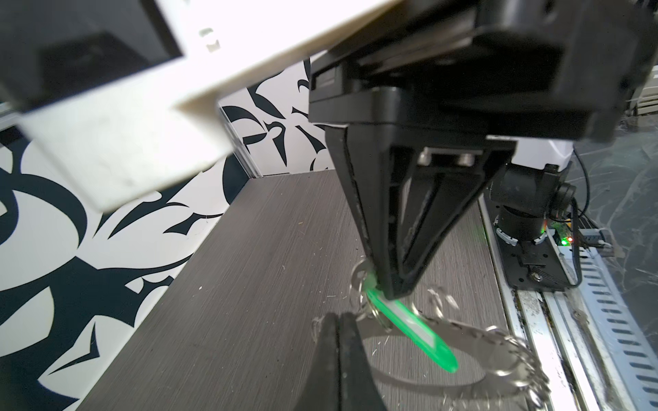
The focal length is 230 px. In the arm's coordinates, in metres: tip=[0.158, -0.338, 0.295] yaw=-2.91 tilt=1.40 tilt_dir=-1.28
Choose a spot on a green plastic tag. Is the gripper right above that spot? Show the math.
Green plastic tag: pixel (396, 311)
Where the gripper would land: (335, 328)
Offset right in the image ≈ 0.025 m
Offset up in the image ≈ 0.013 m
Image right, in the arm's axes = (cos(yaw), sin(yaw)) = (cos(-2.91), sin(-2.91)) = (-0.973, -0.230)
Image up, in the arm's axes = (-sin(yaw), cos(yaw)) = (0.230, -0.973)
Move = offset right × image right + offset up × image up = 0.025 × (-0.973, -0.230) + 0.013 × (0.230, -0.973) = (-0.021, -0.018) m
Goal = tip + move = (0.158, -0.338) + (-0.021, -0.018) = (0.137, -0.356) m
Length of the move = √((-0.021)² + (-0.018)²) = 0.028 m
Lined up (within 0.02 m)? 0.028 ≥ 0.02, so no
